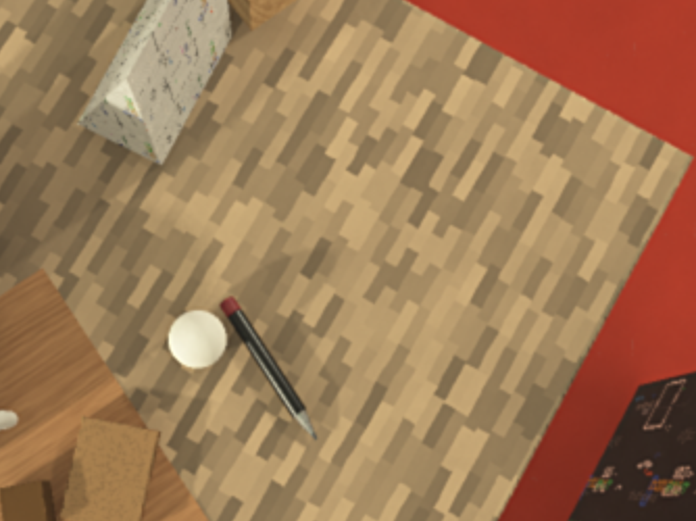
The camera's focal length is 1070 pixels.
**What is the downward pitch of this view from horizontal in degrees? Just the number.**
78

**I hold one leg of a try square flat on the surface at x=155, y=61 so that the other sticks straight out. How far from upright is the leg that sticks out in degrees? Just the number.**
90

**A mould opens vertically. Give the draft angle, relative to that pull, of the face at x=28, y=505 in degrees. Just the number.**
90

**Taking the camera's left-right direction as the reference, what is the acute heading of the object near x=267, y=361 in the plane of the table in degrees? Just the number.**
56

